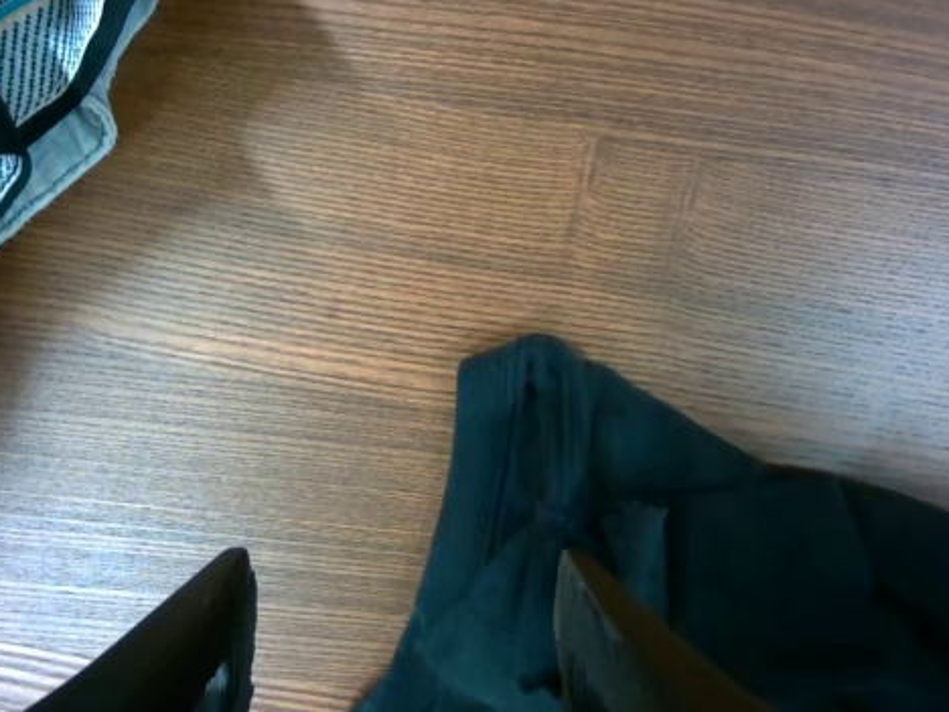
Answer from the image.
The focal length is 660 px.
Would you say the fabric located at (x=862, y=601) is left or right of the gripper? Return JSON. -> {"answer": "right"}
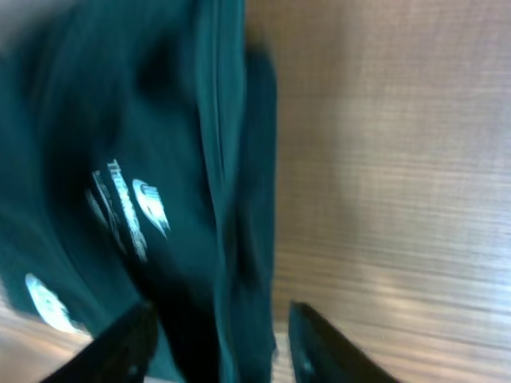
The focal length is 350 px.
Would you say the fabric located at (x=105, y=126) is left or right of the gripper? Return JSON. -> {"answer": "left"}
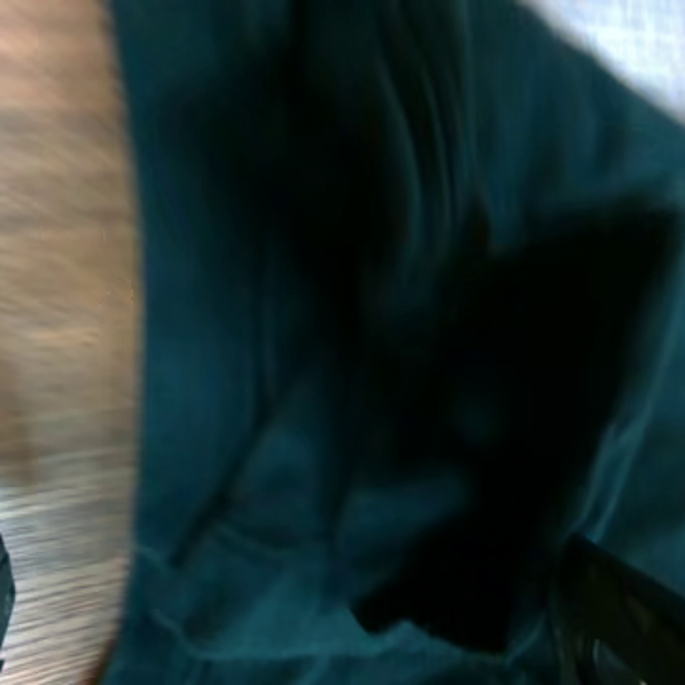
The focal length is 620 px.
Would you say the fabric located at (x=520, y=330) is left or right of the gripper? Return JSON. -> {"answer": "right"}
